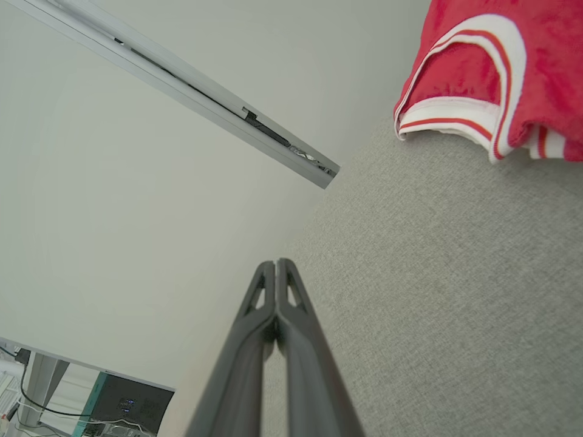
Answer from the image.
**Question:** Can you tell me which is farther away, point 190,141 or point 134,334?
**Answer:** point 134,334

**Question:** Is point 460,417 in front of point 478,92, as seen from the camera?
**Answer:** Yes.

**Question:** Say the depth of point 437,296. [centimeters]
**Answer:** 18.2

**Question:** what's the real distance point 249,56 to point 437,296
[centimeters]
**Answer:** 54.8

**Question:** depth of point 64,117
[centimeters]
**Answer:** 55.9

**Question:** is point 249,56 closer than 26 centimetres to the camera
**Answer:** No.

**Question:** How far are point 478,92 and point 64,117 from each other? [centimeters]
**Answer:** 68.7

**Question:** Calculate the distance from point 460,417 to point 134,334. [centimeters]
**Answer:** 94.1

